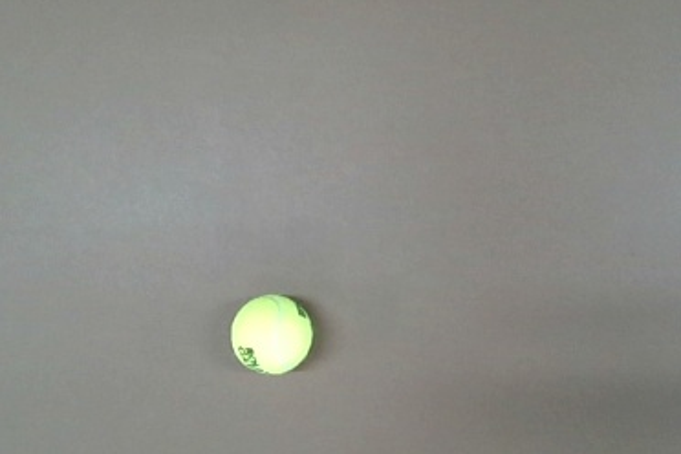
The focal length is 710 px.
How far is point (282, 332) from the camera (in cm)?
58.9
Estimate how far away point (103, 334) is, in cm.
65.3
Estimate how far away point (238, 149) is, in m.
0.64
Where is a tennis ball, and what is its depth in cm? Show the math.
Location: (270, 326)
Edge pixels: (231, 335), (312, 335)
Apparent size = 312 - 231 = 81 px
Actual size ≈ 6.7 cm
Depth = focal length · actual size / apparent size = 710 · 6.7 / 81 = 58.7 cm
